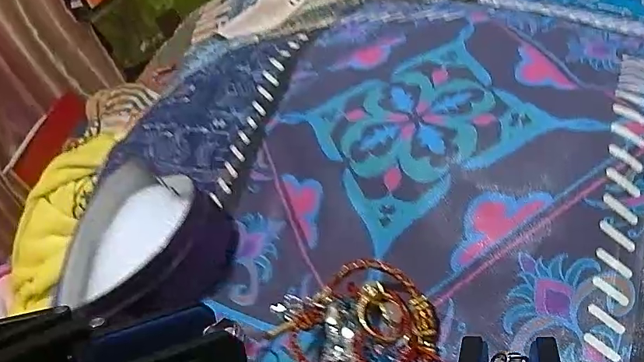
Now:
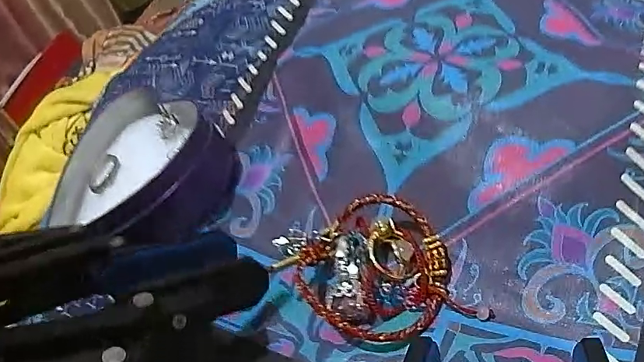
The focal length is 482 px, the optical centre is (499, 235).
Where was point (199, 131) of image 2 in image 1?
[196, 201]
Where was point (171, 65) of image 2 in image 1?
[166, 133]
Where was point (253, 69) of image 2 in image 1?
[243, 137]
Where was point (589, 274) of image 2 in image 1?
[573, 325]
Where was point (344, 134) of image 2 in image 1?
[331, 200]
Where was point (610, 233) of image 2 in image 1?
[592, 282]
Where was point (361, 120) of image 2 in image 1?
[346, 185]
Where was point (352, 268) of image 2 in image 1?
[347, 331]
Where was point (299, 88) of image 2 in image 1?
[286, 156]
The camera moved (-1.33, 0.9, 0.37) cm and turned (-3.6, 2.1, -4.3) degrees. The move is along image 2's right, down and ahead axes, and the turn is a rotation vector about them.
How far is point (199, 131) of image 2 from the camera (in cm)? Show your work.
In image 1: (196, 201)
Lens distortion: too large to triangulate
Estimated depth ≈ 17.4 cm
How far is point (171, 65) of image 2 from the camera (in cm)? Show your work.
In image 1: (166, 133)
Lens distortion: too large to triangulate
Estimated depth ≈ 24.7 cm
